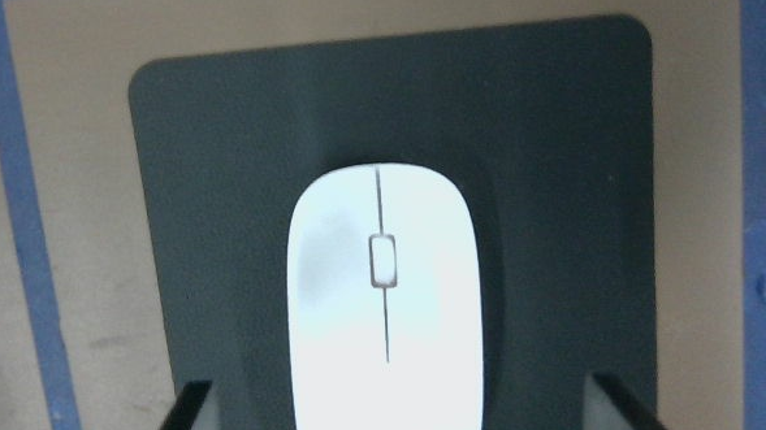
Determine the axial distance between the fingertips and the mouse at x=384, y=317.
3 cm.
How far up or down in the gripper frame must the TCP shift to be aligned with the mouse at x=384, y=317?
Up by 1 cm.
